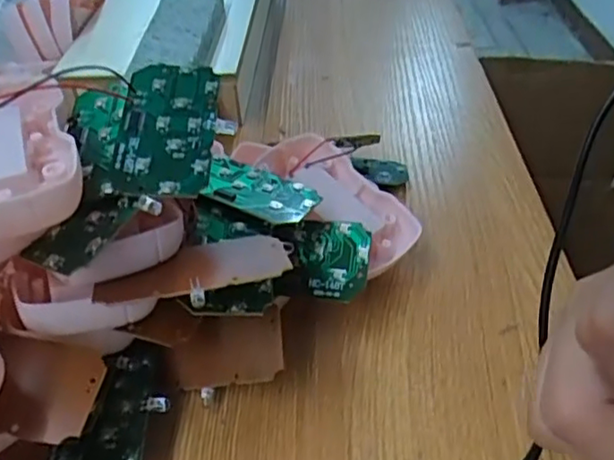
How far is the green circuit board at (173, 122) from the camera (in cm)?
24.9
